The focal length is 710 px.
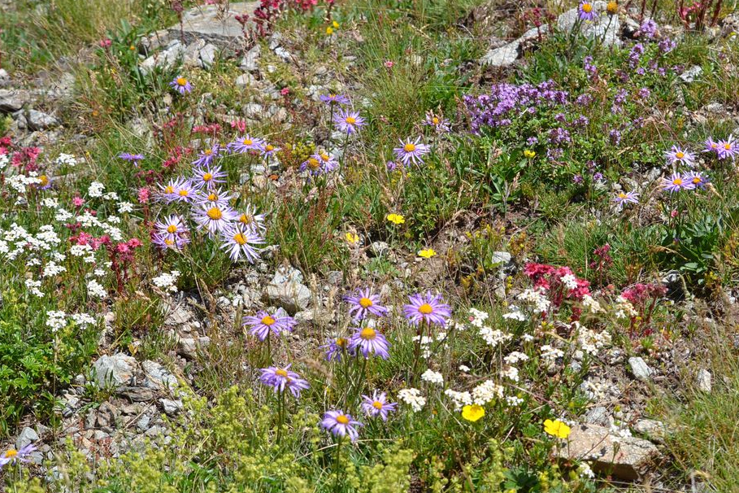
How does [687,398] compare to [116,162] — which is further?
[116,162]

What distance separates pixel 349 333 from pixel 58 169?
283 cm

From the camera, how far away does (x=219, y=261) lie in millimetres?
4355

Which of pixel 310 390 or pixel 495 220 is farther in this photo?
pixel 495 220

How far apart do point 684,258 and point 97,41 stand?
5.23 m

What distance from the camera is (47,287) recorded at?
13.3 feet

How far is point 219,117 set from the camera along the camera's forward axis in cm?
561

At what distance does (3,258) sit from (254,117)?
2.19 meters

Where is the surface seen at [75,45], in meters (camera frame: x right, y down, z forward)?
(-2.74, -1.87, 6.69)

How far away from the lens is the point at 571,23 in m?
5.75

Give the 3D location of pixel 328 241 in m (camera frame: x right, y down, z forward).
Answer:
(-0.26, -0.03, 4.53)

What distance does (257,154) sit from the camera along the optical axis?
4928 millimetres

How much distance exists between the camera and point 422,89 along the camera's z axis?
537 centimetres

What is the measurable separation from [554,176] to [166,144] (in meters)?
2.76

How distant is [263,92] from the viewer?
19.5 feet

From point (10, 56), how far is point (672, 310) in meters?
6.11

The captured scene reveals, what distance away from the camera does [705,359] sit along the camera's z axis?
11.4ft

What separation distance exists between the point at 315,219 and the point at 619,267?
1.88m

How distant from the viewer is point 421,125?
5222 mm

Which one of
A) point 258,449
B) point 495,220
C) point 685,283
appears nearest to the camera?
point 258,449

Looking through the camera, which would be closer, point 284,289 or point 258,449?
point 258,449

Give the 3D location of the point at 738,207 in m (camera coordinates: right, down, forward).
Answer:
(2.14, -0.22, 4.08)

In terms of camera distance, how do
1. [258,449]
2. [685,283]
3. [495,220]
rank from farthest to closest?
1. [495,220]
2. [685,283]
3. [258,449]
